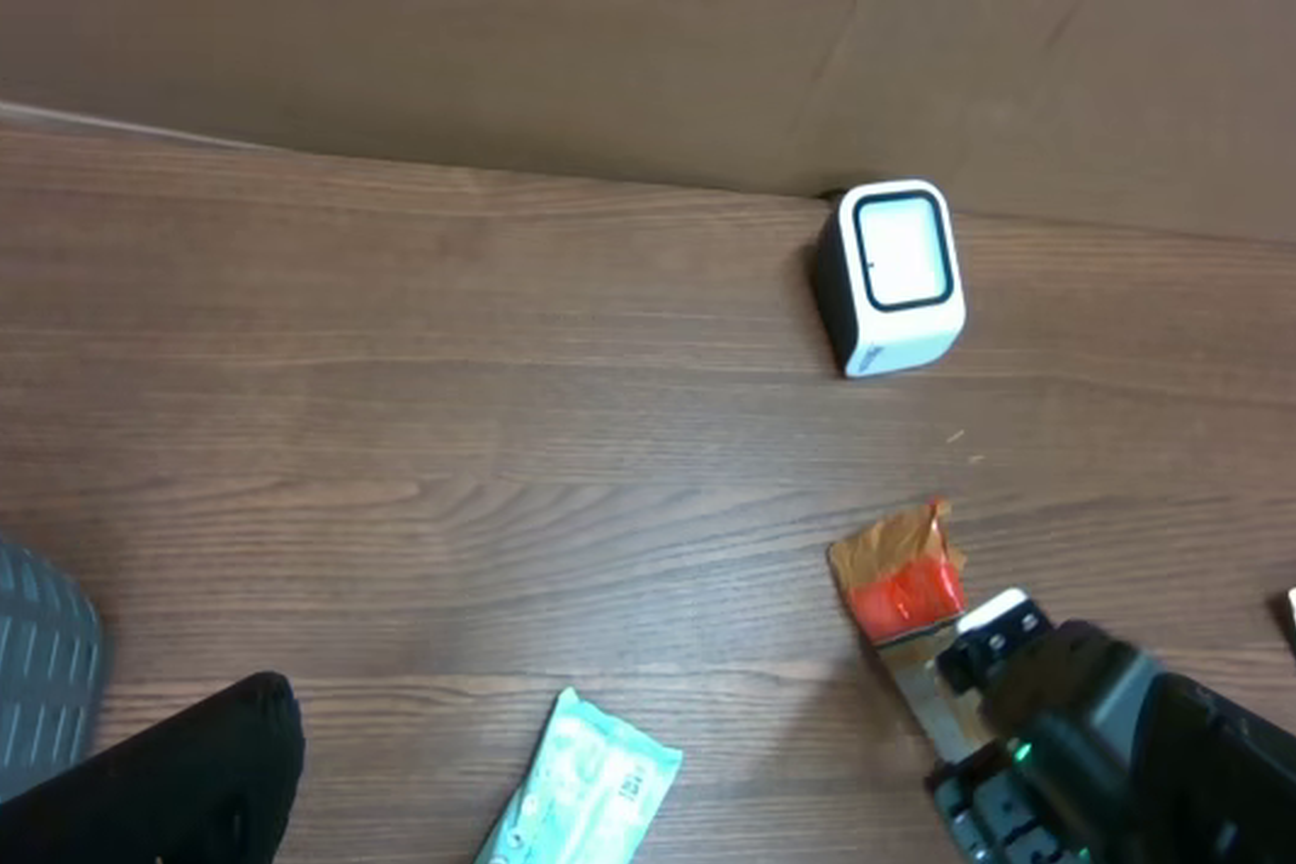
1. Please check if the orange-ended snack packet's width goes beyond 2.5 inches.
yep
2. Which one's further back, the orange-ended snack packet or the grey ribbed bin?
The orange-ended snack packet, by depth.
